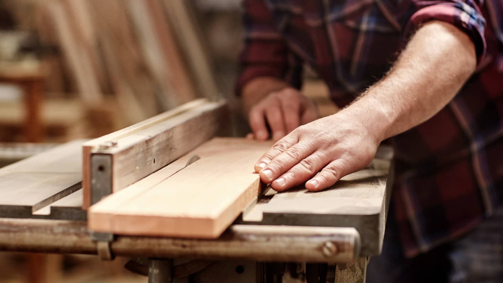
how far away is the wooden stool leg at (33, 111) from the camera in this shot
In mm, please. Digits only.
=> 2827
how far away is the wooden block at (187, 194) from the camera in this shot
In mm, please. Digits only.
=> 1143
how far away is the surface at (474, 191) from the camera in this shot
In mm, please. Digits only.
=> 1920
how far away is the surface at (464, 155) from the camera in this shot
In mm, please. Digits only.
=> 1901
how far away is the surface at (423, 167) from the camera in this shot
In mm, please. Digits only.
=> 1955
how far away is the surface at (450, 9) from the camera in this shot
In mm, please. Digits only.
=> 1508
